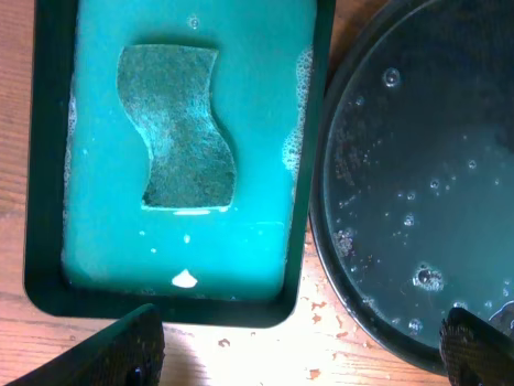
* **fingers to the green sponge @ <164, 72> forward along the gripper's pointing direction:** 201 mm
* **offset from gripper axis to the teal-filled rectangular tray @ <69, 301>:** 172 mm left / 112 mm down
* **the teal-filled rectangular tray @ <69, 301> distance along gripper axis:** 131 mm
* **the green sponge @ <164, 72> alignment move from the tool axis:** 100 mm left / 41 mm up
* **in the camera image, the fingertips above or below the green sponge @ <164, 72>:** below
